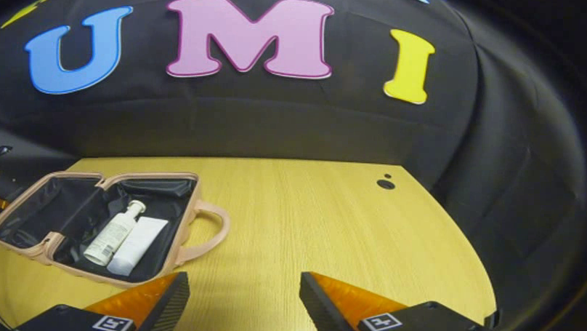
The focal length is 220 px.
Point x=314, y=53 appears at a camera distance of 0.457 m.
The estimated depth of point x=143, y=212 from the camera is 0.360 m.
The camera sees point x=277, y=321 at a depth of 0.212 m.
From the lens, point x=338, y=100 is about 0.553 m away.
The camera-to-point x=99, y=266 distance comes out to 0.210 m.
